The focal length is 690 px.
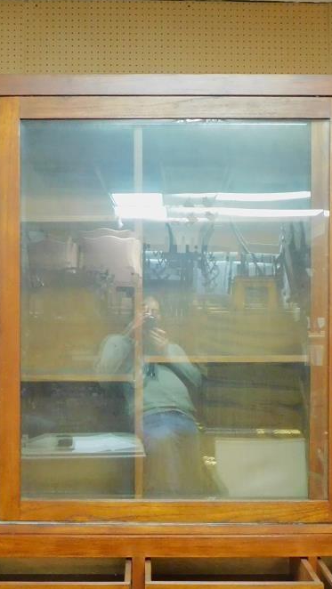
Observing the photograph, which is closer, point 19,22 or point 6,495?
point 6,495

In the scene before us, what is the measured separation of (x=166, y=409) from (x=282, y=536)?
1.71 ft

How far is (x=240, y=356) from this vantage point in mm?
2193

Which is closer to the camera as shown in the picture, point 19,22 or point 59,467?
point 59,467

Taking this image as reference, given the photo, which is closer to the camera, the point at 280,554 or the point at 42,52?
the point at 280,554

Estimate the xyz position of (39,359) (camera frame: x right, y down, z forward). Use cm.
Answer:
(-40, 21, 215)

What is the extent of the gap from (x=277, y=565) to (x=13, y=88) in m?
1.79

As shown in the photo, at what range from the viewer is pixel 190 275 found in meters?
2.21

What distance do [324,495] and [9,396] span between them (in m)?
1.00

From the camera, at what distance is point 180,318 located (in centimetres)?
220

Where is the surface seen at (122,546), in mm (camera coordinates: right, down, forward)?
(-131, 755, 2010)

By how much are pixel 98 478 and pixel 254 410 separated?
54cm

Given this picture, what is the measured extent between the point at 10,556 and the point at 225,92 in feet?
5.01

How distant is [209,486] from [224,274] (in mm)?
669

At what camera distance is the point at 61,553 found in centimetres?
200

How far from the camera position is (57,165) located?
86.2 inches

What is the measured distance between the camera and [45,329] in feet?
7.08

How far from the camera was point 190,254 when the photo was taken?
7.25 ft

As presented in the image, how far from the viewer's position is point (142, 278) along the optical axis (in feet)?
7.16

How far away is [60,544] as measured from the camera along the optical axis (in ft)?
6.57

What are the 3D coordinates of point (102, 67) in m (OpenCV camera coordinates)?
(-0.24, -0.83, 2.62)
